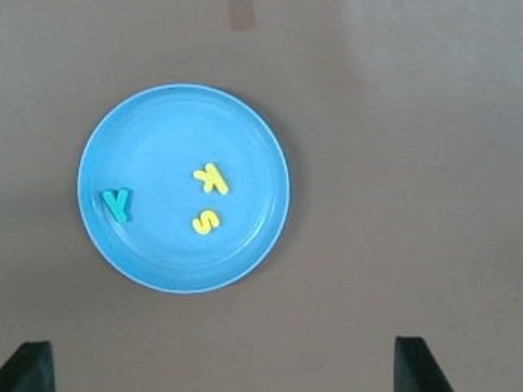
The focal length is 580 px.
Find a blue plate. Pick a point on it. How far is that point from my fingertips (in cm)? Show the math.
Where the fingertips would meet: at (227, 350), depth ≈ 16.4 cm
Blue plate: at (171, 129), depth ≈ 55.2 cm
Ahead = object depth - fingertip depth = 55.2 - 16.4 = 38.8 cm
Right of the fingertips ≈ -7.7 cm
Down from the fingertips ≈ -6.5 cm
Straight-line distance = √(ahead² + right² + down²) = √(38.8² + (-7.7)² + (-6.5)²) = 40.1 cm
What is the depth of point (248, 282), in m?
0.568
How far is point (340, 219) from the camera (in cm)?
56.3
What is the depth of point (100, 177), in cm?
54.9
